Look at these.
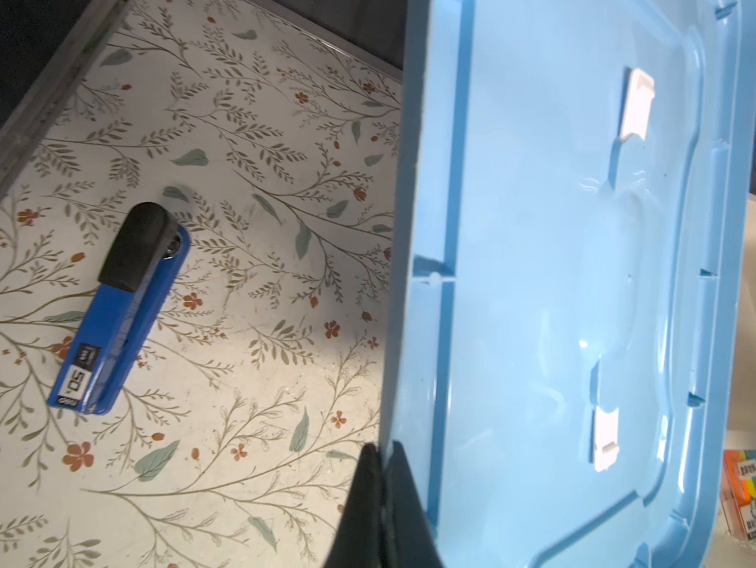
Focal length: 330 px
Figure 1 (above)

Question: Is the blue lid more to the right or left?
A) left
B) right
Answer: B) right

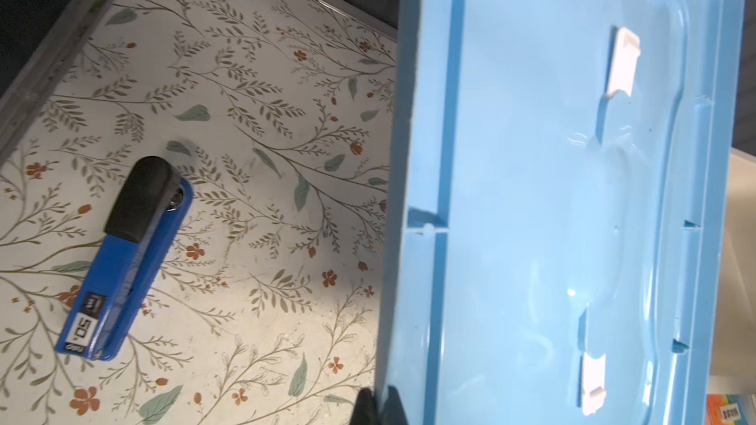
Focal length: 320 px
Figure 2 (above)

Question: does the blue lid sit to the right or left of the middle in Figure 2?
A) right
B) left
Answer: A) right

